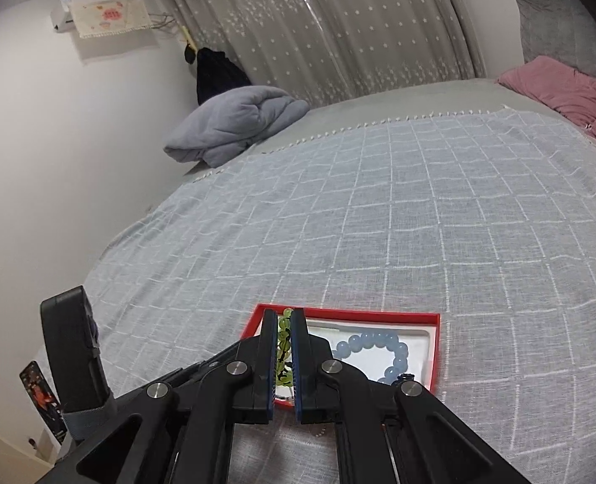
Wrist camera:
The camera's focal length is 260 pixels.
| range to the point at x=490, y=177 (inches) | 13.5 |
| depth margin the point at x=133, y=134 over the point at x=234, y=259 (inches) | 38.8 |
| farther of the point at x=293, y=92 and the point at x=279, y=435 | point at x=293, y=92 |
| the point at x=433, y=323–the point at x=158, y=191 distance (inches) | 72.8 |
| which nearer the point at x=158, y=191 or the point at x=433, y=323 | point at x=433, y=323 |
